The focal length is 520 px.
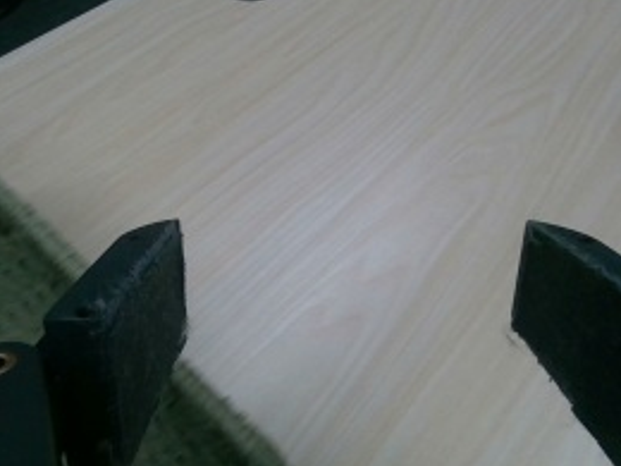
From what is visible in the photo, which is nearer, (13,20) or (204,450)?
(204,450)

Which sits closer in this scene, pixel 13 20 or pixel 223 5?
pixel 223 5

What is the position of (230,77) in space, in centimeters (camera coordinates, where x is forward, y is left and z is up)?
(39.8, 6.2, 12.1)

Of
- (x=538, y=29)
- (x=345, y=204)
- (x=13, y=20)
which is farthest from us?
(x=13, y=20)

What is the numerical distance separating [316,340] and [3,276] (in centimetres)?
17.9

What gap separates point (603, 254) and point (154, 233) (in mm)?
76

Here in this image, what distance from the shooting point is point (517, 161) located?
0.352m

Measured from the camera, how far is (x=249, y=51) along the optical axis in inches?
16.45

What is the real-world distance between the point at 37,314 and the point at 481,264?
250 mm

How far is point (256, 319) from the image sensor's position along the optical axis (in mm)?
283

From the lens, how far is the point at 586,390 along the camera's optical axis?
8.2 cm

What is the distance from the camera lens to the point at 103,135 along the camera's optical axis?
36.1cm

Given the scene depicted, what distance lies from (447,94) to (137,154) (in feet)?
0.760

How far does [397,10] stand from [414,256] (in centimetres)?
25.7

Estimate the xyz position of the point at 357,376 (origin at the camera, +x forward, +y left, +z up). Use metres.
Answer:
(0.265, -0.024, -0.073)

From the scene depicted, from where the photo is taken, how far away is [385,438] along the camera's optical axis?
249 mm

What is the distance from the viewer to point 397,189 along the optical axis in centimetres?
33.6

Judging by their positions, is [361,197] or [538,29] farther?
[538,29]

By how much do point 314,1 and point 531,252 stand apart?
42.2 cm

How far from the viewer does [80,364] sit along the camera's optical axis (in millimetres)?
67

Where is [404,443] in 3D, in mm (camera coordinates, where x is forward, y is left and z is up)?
(248, -45, -100)

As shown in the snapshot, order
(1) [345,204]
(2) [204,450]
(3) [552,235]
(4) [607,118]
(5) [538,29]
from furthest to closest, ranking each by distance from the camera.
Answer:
(5) [538,29] > (4) [607,118] > (1) [345,204] > (2) [204,450] > (3) [552,235]

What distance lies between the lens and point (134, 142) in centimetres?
35.8
